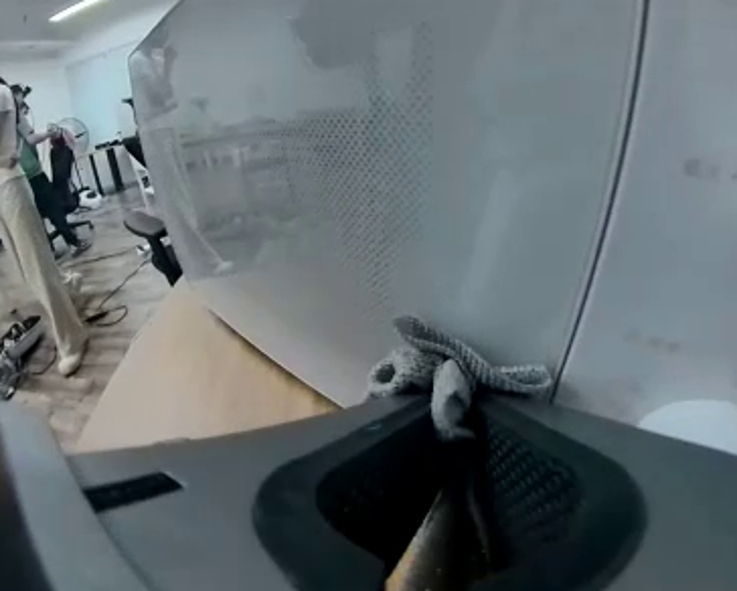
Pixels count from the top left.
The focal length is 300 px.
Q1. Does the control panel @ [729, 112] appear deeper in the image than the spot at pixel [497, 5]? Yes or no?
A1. no

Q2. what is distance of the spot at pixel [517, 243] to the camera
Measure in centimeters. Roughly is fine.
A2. Around 9 cm.

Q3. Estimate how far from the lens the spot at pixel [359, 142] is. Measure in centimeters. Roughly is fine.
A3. That's 11 cm.

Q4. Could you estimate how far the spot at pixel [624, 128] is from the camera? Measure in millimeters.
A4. Its depth is about 51 mm.

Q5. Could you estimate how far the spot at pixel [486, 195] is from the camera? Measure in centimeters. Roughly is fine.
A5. 9 cm, roughly.

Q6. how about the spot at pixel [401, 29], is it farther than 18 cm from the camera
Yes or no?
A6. no

